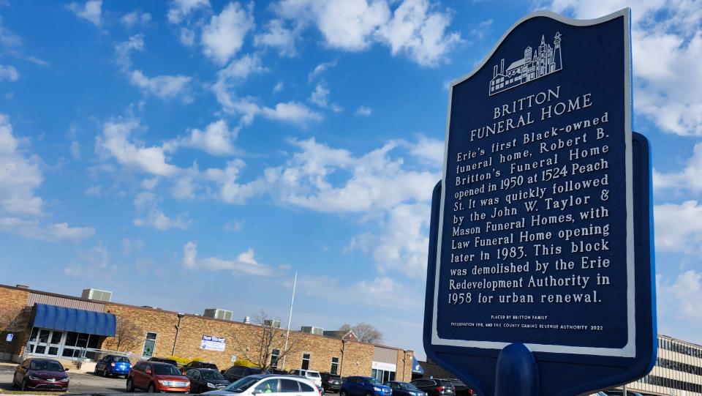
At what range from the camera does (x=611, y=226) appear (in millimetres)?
7219

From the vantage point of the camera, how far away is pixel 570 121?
26.9ft

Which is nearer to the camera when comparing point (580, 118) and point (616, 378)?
point (616, 378)

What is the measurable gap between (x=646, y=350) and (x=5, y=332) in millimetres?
39736

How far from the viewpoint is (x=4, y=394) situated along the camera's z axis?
18156 mm

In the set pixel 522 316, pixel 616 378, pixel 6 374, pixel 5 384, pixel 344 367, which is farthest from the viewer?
pixel 344 367

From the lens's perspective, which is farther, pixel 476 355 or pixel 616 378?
pixel 476 355

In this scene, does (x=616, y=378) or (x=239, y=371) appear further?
(x=239, y=371)

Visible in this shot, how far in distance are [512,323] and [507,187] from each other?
214cm

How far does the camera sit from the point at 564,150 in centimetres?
816

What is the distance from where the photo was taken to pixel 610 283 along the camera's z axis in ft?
23.0

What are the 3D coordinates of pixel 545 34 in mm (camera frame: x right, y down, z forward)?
(3158, -2655, 8906)

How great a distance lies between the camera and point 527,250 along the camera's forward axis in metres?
8.09

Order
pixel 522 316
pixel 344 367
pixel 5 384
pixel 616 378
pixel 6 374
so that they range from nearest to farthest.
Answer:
pixel 616 378, pixel 522 316, pixel 5 384, pixel 6 374, pixel 344 367

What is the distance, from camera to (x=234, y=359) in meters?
45.6

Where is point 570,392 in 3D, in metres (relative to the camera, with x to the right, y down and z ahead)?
(2.82, 2.51, 7.08)

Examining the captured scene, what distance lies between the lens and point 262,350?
4678cm

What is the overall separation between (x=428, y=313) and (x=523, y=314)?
1867mm

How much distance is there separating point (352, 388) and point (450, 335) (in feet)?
83.0

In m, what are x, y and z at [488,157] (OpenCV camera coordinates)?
(2.33, -0.68, 9.29)

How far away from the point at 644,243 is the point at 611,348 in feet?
4.47

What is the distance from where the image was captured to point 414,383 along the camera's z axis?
3788 centimetres

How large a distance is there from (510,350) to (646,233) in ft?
7.70
